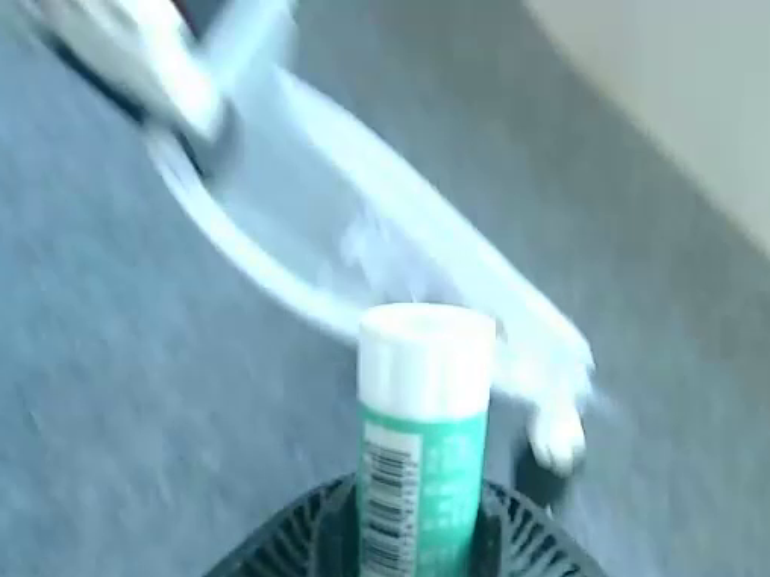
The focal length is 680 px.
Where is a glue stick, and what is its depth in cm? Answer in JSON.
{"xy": [423, 355], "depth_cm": 10.1}
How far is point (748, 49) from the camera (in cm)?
44.9
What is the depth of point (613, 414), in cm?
35.1
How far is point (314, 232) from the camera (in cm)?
17.2
